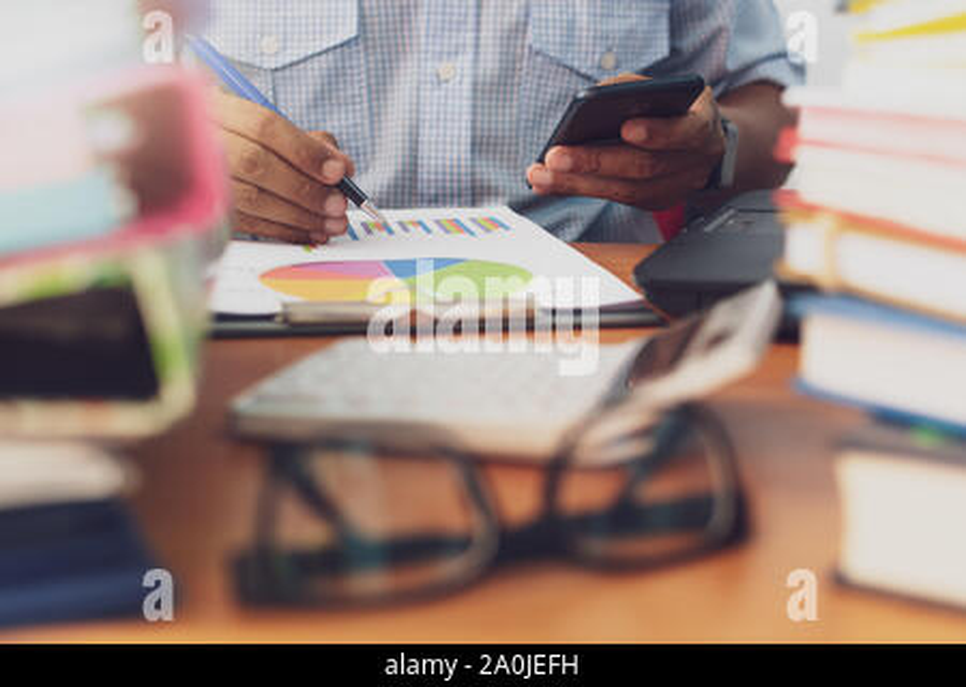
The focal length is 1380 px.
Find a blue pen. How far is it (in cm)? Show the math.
Pixel: (260, 99)
Opposite edges: (187, 37), (387, 224)
Apparent size = √((387 - 187)² + (224 - 37)²) = 274 px
True size ≈ 14.9 cm
Depth = focal length × true size / apparent size = 1380 × 14.9 / 274 = 75.0 cm
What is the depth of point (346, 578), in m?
0.397
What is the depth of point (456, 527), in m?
0.407
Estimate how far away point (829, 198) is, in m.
0.441
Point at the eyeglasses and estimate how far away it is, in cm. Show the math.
Pixel: (458, 518)
Opposite edges: (239, 557), (737, 484)
Apparent size = √((737 - 239)² + (557 - 484)²) = 503 px
True size ≈ 15.0 cm
Depth = focal length × true size / apparent size = 1380 × 15.0 / 503 = 41.2 cm
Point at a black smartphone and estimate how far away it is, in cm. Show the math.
Pixel: (621, 108)
Opposite edges: (537, 159), (703, 82)
Apparent size = √((703 - 537)² + (159 - 82)²) = 183 px
True size ≈ 9.6 cm
Depth = focal length × true size / apparent size = 1380 × 9.6 / 183 = 72.4 cm
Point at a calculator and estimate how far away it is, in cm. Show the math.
Pixel: (503, 385)
Opposite edges: (232, 419), (769, 342)
Apparent size = √((769 - 232)² + (419 - 342)²) = 542 px
True size ≈ 17.9 cm
Depth = focal length × true size / apparent size = 1380 × 17.9 / 542 = 45.6 cm
